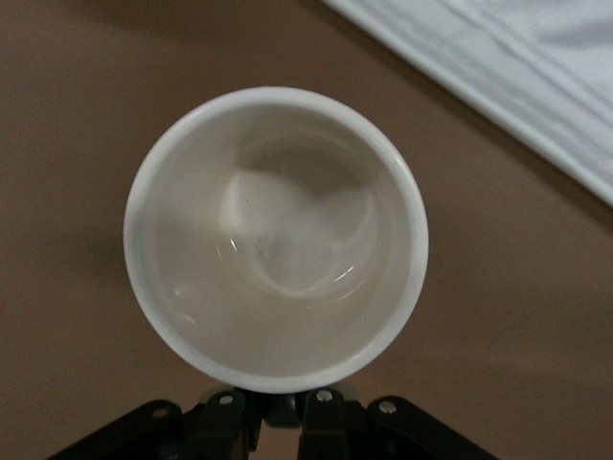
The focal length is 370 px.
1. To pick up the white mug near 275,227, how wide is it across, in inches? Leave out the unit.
4.0
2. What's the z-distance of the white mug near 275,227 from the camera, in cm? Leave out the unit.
19.9
